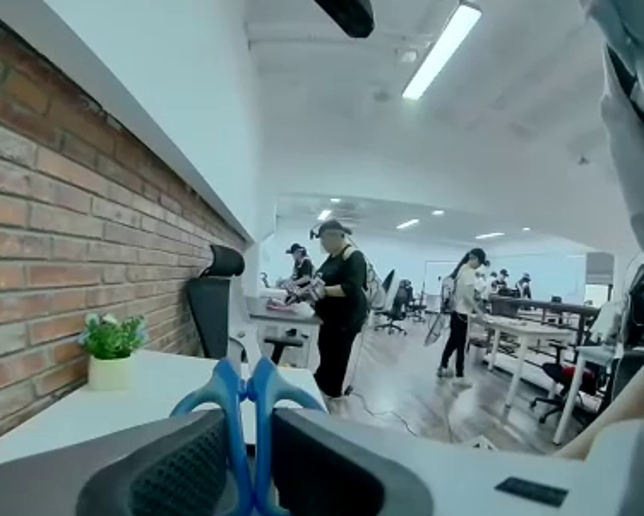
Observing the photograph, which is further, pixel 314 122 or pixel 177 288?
pixel 314 122

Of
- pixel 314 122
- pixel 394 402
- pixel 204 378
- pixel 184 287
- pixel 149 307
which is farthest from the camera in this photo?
pixel 314 122

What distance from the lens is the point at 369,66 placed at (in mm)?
2516

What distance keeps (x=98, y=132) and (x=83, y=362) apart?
605 millimetres

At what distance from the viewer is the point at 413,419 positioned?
6.388ft

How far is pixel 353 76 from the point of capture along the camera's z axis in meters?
2.68

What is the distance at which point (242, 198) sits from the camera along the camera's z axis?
1963 mm

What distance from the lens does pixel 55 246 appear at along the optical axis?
1.184 ft

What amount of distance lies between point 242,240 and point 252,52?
1957mm

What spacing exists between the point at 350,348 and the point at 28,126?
87.59 inches

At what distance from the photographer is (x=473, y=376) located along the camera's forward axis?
3009mm

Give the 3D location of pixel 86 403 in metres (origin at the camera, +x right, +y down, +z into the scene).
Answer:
(-0.492, 0.317, 0.352)

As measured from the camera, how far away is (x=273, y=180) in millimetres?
3382

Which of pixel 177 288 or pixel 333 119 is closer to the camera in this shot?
pixel 177 288

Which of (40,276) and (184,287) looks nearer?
(40,276)

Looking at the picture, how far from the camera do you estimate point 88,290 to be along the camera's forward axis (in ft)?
1.53

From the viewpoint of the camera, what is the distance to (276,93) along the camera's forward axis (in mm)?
2939

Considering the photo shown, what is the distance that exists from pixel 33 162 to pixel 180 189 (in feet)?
2.58

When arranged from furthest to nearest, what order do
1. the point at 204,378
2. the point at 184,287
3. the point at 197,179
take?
1. the point at 184,287
2. the point at 197,179
3. the point at 204,378

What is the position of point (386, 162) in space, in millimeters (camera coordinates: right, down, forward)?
(890, -1283, 3525)

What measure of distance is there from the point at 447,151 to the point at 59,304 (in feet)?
14.17

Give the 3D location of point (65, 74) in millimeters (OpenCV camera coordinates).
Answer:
(-498, -420, 317)

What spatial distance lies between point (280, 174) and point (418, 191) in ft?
6.24
